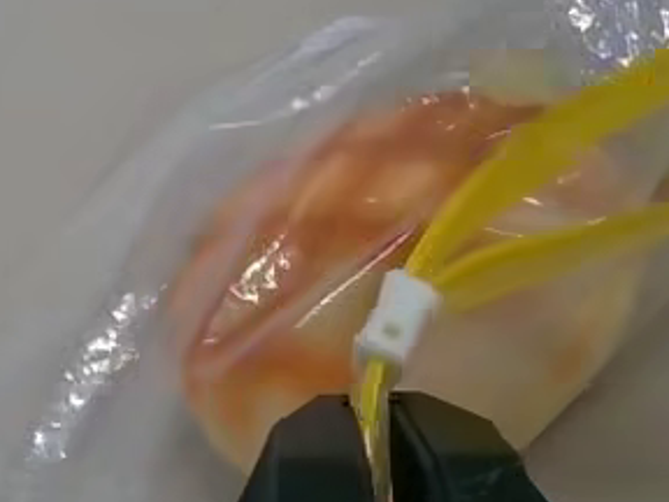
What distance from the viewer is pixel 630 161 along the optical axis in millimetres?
148

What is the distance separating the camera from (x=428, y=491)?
7.5 centimetres

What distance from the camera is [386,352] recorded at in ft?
0.33

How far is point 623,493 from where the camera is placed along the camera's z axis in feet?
0.42

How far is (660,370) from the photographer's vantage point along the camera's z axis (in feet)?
0.46

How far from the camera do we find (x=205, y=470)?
16.0 centimetres

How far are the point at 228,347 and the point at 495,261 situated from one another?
48mm

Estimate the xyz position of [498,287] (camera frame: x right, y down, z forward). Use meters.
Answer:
(0.022, 0.005, 0.127)

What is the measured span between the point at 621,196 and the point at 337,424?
79 millimetres

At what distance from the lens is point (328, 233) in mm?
145

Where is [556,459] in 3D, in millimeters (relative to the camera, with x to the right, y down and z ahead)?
(33, 31, 137)

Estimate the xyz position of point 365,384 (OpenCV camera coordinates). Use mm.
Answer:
(3, 15, 99)

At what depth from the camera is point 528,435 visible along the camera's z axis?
0.14 m

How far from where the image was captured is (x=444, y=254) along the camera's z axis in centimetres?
12.5
